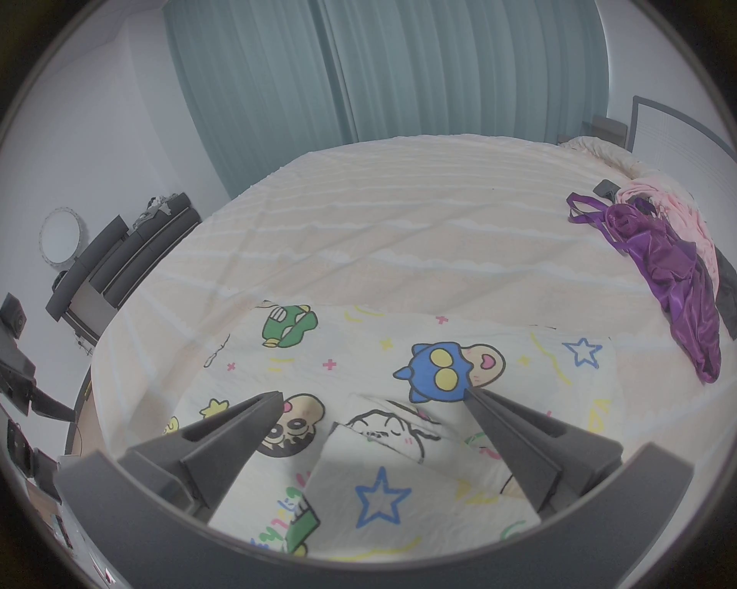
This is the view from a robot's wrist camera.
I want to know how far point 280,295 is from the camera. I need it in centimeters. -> 21.1 centimeters.
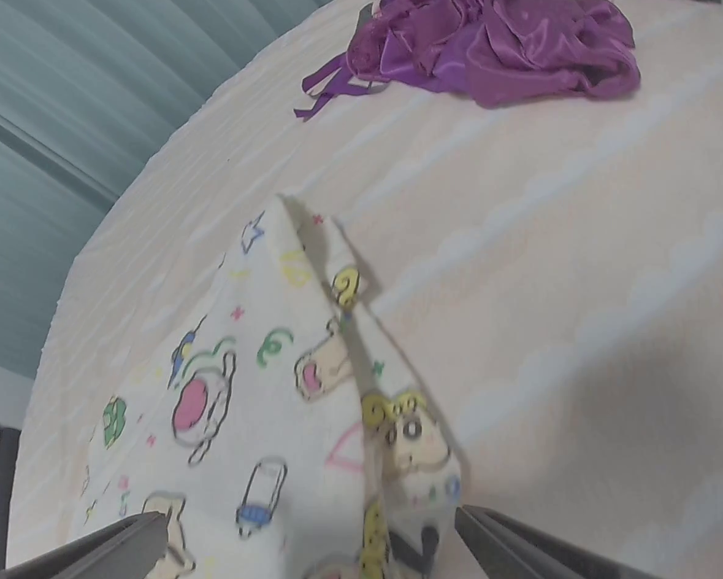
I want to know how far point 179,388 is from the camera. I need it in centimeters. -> 15.1 centimeters.
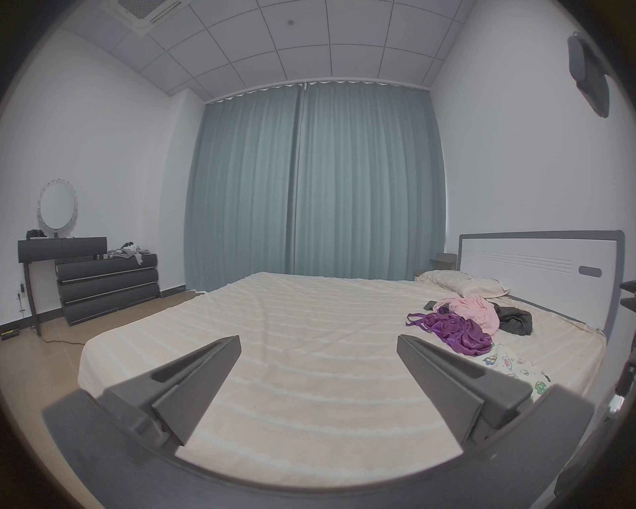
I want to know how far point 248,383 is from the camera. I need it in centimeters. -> 31.5 centimeters.
